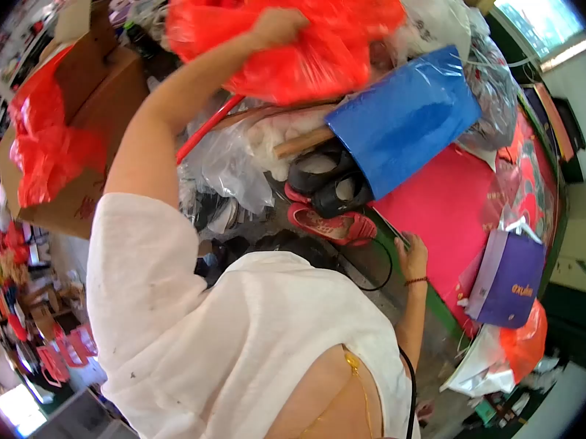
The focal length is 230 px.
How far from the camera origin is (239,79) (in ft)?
1.149

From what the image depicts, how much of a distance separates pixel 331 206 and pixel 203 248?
2.606 feet

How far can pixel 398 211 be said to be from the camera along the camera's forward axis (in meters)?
0.637

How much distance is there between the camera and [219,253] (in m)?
0.995

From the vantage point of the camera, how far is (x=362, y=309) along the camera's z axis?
26.5 cm

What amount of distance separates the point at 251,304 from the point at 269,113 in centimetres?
44.3

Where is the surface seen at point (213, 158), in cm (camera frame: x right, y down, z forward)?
(-18.8, -14.5, 50.0)

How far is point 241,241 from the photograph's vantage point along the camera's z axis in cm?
108.7

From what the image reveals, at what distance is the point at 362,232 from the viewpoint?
54.6 centimetres

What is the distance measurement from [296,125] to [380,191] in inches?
9.81

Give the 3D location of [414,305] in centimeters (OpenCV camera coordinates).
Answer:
(25.1, 17.7, 39.1)

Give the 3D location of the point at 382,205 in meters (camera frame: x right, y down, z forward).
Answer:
(0.265, -0.040, 0.630)

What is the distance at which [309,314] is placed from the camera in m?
0.200

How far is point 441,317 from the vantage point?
24.43 inches

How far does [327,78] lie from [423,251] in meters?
0.398

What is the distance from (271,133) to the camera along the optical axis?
0.455 m

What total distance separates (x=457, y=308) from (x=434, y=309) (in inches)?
6.05

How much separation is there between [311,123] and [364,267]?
38.8 cm
